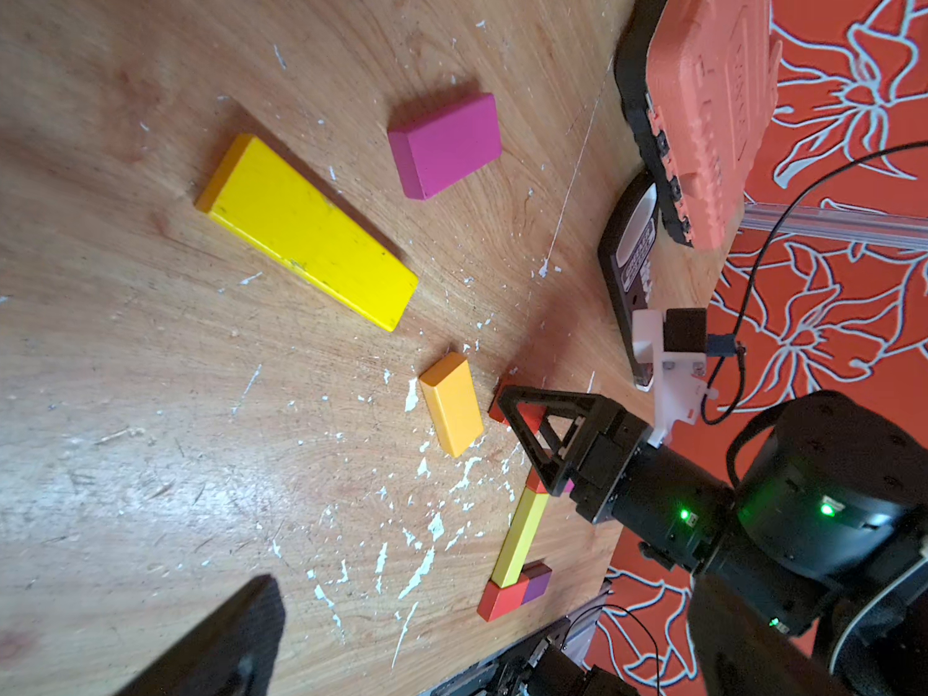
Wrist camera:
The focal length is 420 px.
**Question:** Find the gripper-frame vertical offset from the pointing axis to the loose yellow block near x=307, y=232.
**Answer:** 5.7 cm up

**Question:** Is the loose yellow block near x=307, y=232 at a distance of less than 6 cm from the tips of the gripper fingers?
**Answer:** no

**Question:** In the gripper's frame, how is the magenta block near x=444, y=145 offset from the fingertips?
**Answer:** 1.8 cm left, then 8.4 cm up, then 15.6 cm forward

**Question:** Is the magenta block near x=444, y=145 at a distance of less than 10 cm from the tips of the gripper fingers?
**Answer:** no

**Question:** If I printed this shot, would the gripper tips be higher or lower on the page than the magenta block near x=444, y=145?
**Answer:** lower

